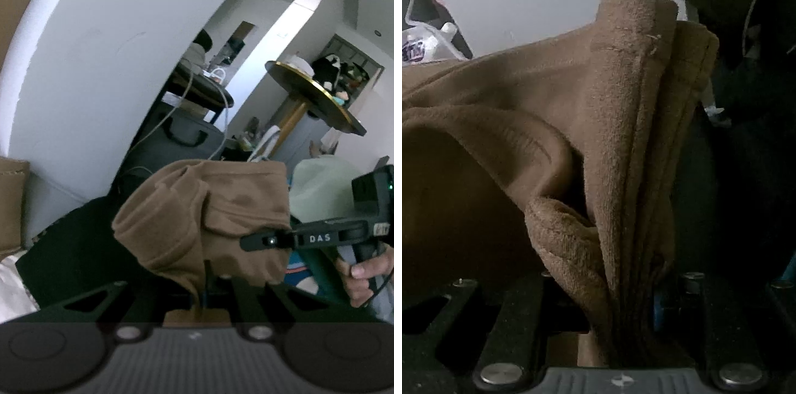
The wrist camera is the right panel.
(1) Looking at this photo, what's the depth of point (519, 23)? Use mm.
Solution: Approximately 369 millimeters.
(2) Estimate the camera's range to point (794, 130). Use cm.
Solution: Approximately 35.6 centimeters.
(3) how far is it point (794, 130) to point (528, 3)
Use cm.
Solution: Approximately 28.1 centimeters.
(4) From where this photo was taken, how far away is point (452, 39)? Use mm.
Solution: Approximately 468 millimeters.
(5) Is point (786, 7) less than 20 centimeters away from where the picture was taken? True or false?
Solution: False.
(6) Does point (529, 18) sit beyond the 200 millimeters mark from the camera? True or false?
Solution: True.
